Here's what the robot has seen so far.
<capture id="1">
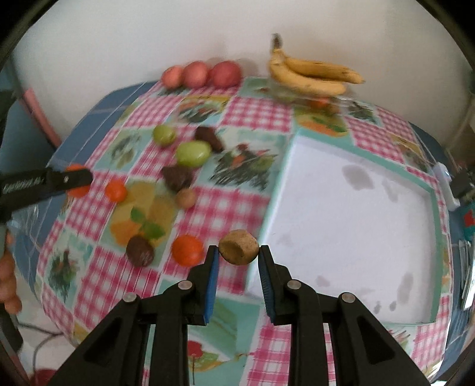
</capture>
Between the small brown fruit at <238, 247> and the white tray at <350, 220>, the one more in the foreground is the small brown fruit.
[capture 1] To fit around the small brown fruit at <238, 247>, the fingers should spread 2.4 centimetres.
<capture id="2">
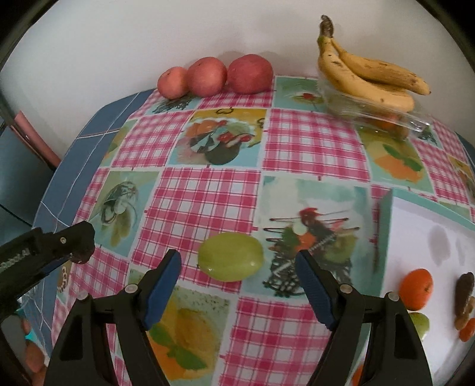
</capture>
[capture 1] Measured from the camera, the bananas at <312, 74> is 28.4 centimetres away.
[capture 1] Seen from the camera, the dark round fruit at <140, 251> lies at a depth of 17.8 centimetres.
